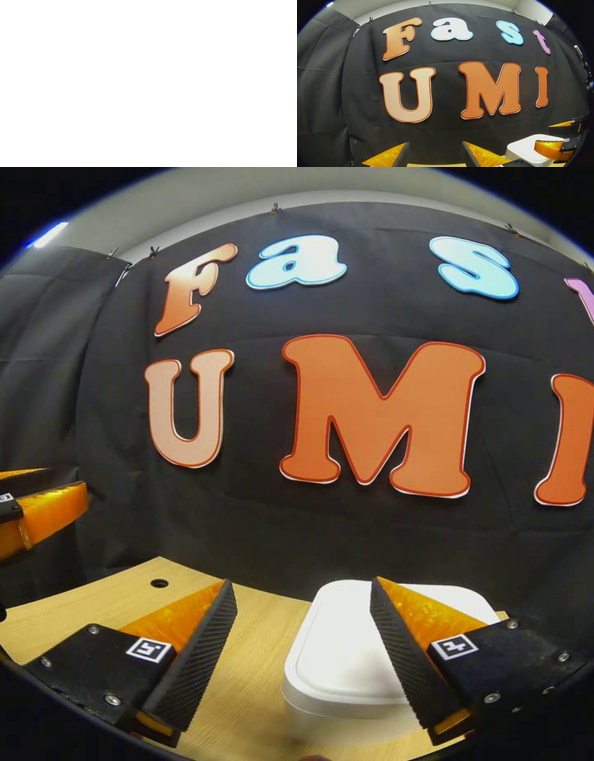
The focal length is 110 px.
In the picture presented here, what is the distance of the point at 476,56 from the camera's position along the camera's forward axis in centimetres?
54.1

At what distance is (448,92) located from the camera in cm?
50.4

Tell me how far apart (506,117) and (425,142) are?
1.544 feet

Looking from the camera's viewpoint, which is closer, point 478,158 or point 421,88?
point 478,158

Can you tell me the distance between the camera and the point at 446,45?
1.830 ft

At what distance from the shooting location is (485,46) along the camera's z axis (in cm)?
55.8

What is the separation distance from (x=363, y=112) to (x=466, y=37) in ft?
2.52

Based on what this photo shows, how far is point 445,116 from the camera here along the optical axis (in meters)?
0.49

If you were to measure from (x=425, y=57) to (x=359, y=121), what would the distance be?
0.56 metres

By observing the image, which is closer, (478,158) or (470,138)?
(478,158)

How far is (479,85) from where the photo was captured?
0.51 m

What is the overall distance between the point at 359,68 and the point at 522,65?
0.99m

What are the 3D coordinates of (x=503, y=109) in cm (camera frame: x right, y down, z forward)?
(31.5, 14.2, 49.0)

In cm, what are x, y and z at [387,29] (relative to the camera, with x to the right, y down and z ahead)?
(-40.0, -46.2, 59.2)

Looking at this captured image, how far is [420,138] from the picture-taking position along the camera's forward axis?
465 mm

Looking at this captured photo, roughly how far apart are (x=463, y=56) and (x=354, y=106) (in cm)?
68.5

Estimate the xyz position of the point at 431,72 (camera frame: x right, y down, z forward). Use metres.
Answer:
(-0.067, -0.063, 0.516)

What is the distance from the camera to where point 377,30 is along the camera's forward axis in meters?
0.59

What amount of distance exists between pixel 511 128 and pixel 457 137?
12.47 inches

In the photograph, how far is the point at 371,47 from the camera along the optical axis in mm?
559
